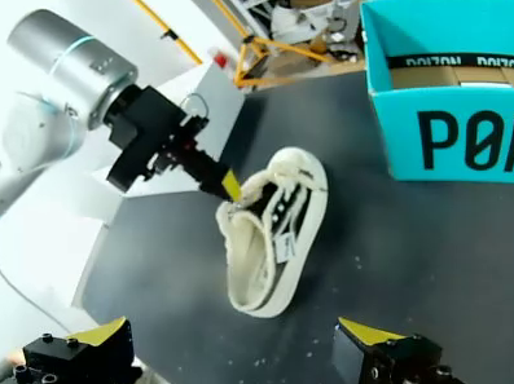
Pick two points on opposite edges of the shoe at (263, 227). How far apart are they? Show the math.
True size ~ 13.5 cm
Opposite edges: (218, 210), (310, 245)
Size in the image = sqrt((310 - 218)**2 + (245 - 210)**2) = 98 px
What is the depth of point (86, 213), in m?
1.53
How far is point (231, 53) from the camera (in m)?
2.05
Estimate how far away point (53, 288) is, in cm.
137.6
